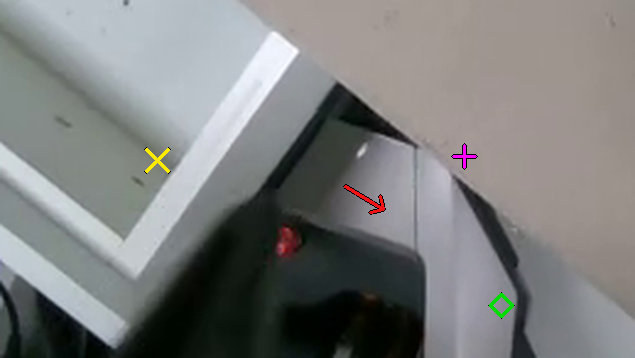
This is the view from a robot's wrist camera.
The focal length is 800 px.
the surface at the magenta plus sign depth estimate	0.132 meters
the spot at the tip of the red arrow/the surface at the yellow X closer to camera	the surface at the yellow X
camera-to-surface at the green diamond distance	0.700 meters
